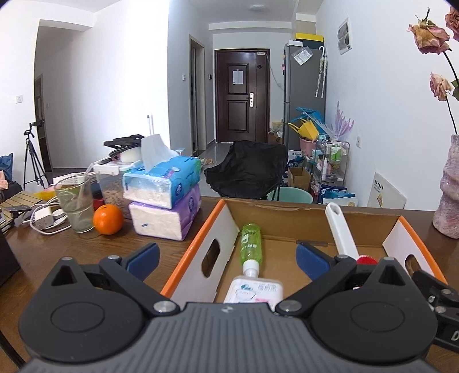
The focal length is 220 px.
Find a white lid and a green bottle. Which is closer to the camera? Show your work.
White lid: pixel (251, 267), depth ≈ 27.3 cm
Green bottle: pixel (251, 241), depth ≈ 31.6 cm
Compare the depths: 27.3 < 31.6
Closer to the camera: white lid
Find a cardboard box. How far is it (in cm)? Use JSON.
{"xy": [380, 236], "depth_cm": 31.3}
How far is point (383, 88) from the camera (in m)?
1.025
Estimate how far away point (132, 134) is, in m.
2.619
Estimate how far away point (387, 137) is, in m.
1.050
